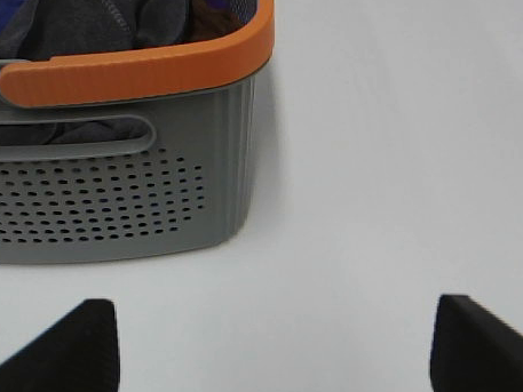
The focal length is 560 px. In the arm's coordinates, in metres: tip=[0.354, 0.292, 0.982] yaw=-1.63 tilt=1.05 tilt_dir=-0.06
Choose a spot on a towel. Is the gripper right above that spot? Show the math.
Towel: at (81, 10)
Where the gripper would land: below the image
Error right in the image ≈ -0.139 m
Error up in the image ≈ 0.320 m
Image right, in the arm's axes = (cos(yaw), sin(yaw)) = (cos(-1.63), sin(-1.63)) = (-0.059, -0.998)
Image up, in the arm's axes = (-sin(yaw), cos(yaw)) = (0.998, -0.059)
Move = error right × image right + error up × image up = -0.139 × (-0.059, -0.998) + 0.320 × (0.998, -0.059) = (0.328, 0.120) m
New position = tip + move = (0.354, 0.292) + (0.328, 0.120) = (0.682, 0.412) m
Length of the move = √(0.328² + 0.120²) = 0.349 m
Lined up (within 0.02 m)? 0.349 ≥ 0.02, so no
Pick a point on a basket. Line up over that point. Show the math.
Basket: at (81, 204)
Where the gripper would land: below the image
Error right in the image ≈ -0.118 m
Error up in the image ≈ 0.171 m
Image right, in the arm's axes = (cos(yaw), sin(yaw)) = (cos(-1.63), sin(-1.63)) = (-0.059, -0.998)
Image up, in the arm's axes = (-sin(yaw), cos(yaw)) = (0.998, -0.059)
Move = error right × image right + error up × image up = -0.118 × (-0.059, -0.998) + 0.171 × (0.998, -0.059) = (0.178, 0.108) m
New position = tip + move = (0.354, 0.292) + (0.178, 0.108) = (0.532, 0.400) m
Length of the move = √(0.178² + 0.108²) = 0.208 m
Lined up to begin with (within 0.02 m)? 0.208 ≥ 0.02, so no
